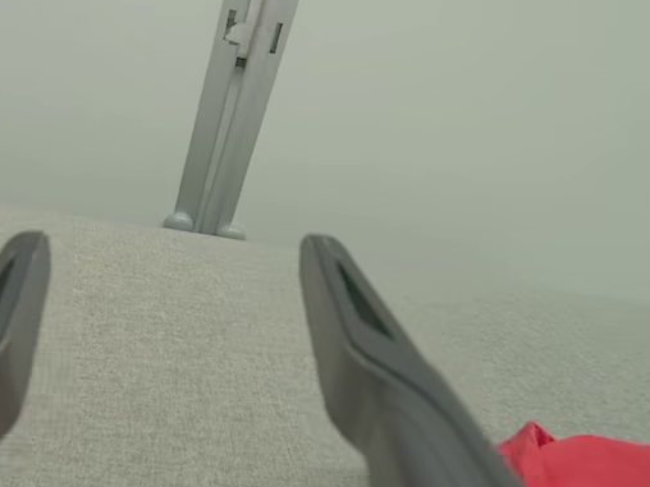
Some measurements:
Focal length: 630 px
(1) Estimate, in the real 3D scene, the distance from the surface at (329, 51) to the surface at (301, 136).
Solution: Best guess: 4.2 in.
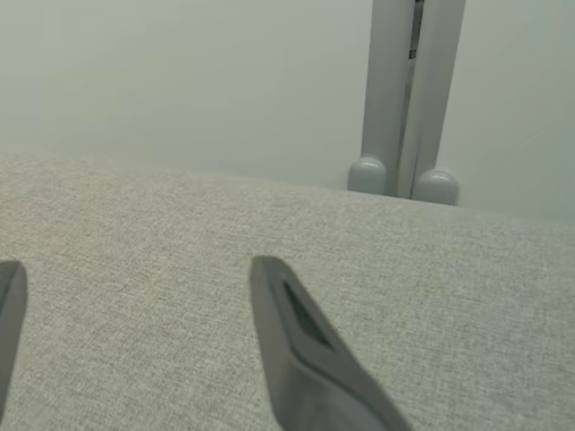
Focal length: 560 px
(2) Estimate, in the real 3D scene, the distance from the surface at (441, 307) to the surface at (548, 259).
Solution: Best guess: 2.8 in.
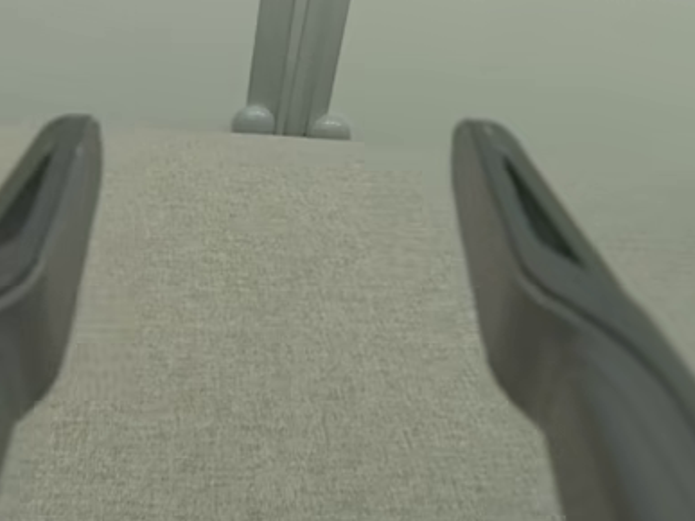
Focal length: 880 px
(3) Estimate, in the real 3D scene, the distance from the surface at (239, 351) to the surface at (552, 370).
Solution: Best guess: 10.0 in.
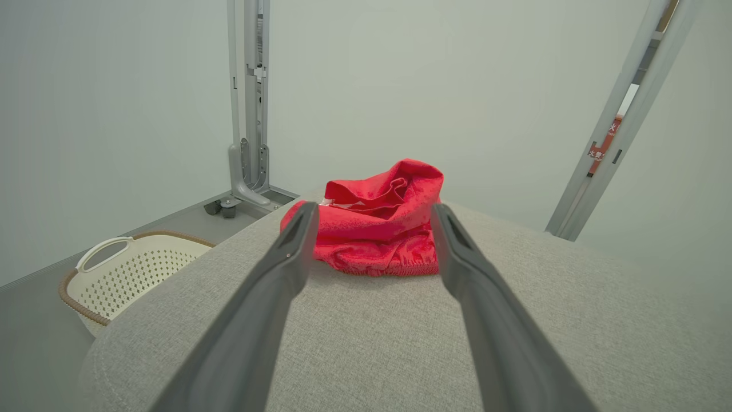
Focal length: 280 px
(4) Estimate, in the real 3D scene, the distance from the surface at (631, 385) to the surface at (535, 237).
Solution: Best guess: 9.9 in.
